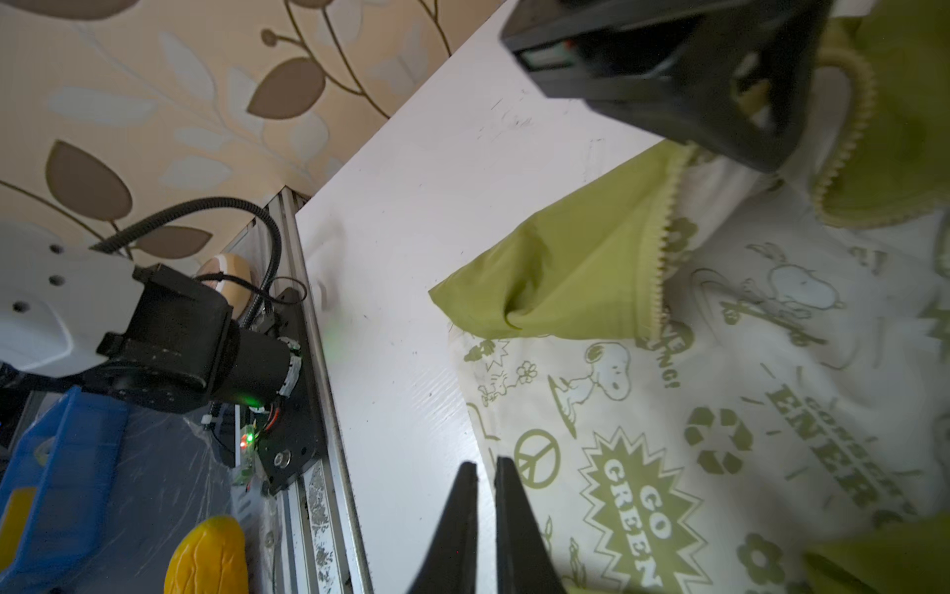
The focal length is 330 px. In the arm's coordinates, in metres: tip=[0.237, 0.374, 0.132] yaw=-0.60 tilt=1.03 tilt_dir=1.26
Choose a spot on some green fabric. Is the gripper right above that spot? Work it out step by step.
Green fabric: at (506, 302)
Where the gripper would land: (573, 479)
Error right in the picture ≈ -0.020 m
Error up in the picture ≈ 0.091 m
Picture right, in the arm's axes = (cos(yaw), sin(yaw)) = (cos(-0.60), sin(-0.60)) = (0.825, -0.565)
Picture up, in the arm's axes = (-sin(yaw), cos(yaw)) = (0.565, 0.825)
Move = error right × picture right + error up × picture up = -0.020 × (0.825, -0.565) + 0.091 × (0.565, 0.825) = (0.035, 0.086) m
Goal = tip + move = (0.237, 0.374) + (0.035, 0.086) = (0.272, 0.460) m
Distance to move = √(0.035² + 0.086²) = 0.093 m
Lined up (within 0.02 m)? 0.093 ≥ 0.02, so no
